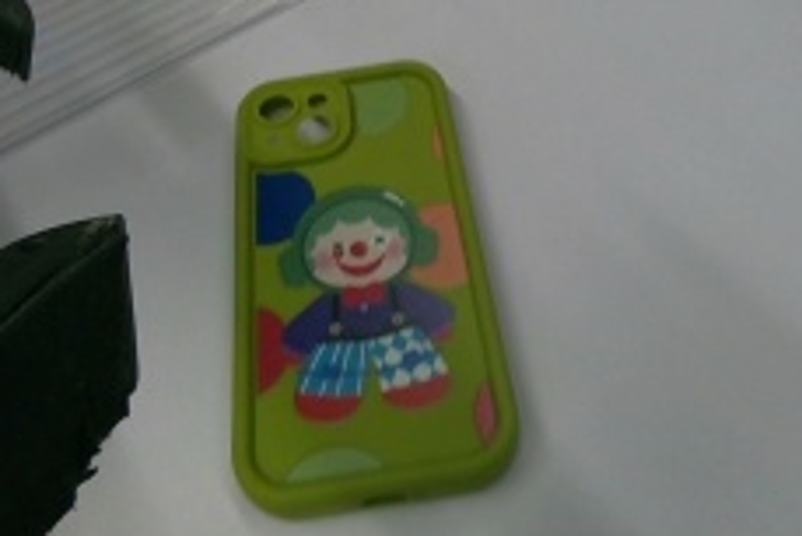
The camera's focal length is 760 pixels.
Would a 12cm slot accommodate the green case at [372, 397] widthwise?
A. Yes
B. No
A. Yes
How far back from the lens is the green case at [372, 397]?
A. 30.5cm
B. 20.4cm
B. 20.4cm
